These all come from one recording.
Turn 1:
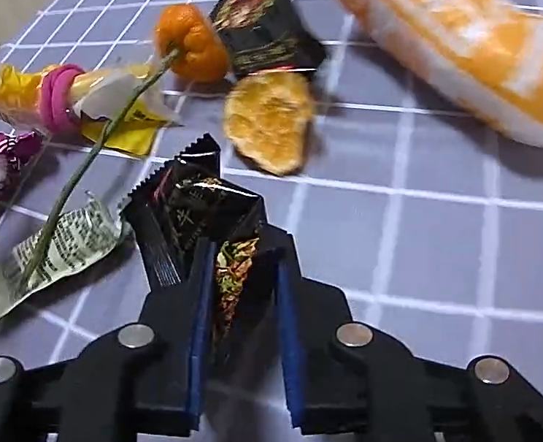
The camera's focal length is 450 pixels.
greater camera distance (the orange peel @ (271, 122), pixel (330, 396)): the orange peel @ (271, 122)
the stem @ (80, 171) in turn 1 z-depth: 17.9 cm
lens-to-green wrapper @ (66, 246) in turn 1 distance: 15.9 cm
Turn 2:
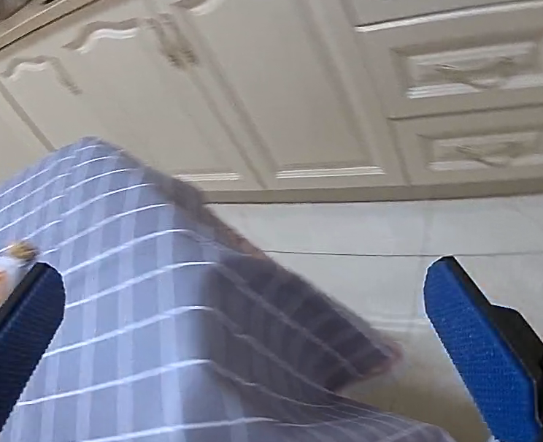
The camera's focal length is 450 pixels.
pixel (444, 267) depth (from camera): 10.8 cm
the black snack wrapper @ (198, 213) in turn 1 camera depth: 13.2 cm
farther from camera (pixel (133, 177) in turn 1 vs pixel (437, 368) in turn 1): pixel (133, 177) in turn 1
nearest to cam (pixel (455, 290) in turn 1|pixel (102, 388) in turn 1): pixel (102, 388) in turn 1
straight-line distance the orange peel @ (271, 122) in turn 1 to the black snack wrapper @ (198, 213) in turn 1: 5.4 cm
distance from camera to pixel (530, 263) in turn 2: 88.9 cm
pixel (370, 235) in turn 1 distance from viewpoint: 14.6 cm
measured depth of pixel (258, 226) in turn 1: 12.8 cm
